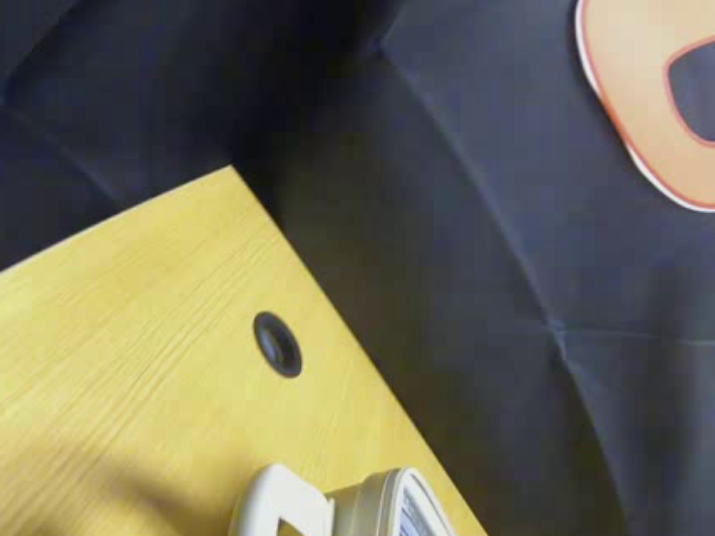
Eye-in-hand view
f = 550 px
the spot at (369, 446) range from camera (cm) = 38.8
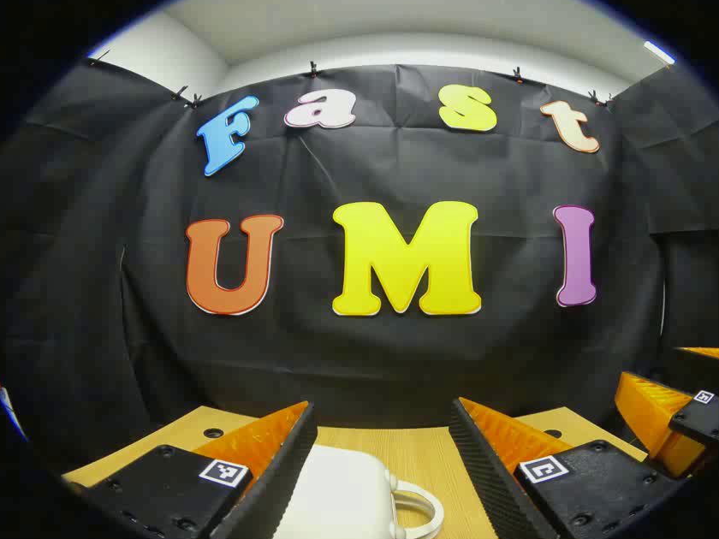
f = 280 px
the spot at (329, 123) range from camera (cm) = 65.6
